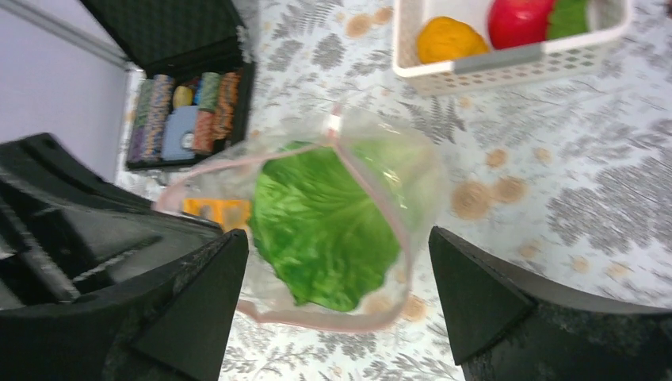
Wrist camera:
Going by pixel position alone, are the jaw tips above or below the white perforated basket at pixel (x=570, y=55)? below
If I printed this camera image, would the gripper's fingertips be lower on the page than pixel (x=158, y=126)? yes
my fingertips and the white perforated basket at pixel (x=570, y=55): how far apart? roughly 32.1 centimetres
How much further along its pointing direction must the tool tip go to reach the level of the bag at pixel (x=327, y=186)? roughly 7.4 centimetres
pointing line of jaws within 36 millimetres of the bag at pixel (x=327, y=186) no
